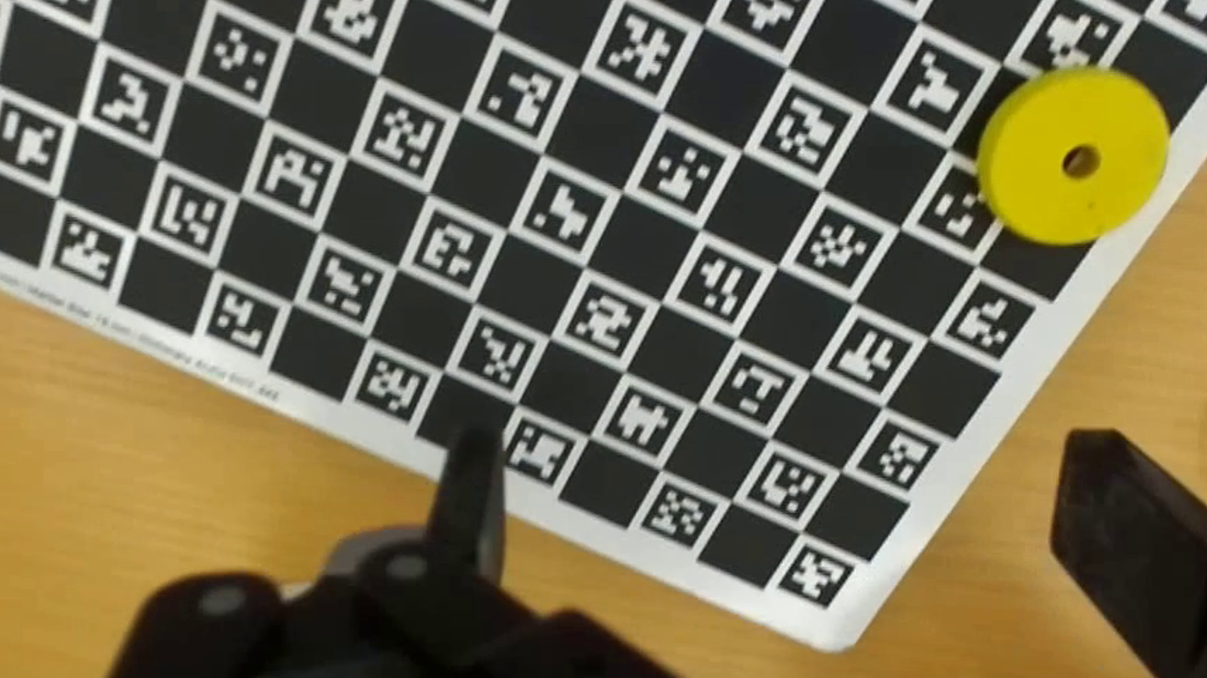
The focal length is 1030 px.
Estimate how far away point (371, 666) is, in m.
0.111
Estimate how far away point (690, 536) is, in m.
0.271
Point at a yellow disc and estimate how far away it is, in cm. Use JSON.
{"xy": [1076, 130], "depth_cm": 21.5}
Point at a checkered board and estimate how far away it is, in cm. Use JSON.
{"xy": [450, 109], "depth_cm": 23.3}
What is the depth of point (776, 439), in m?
0.259
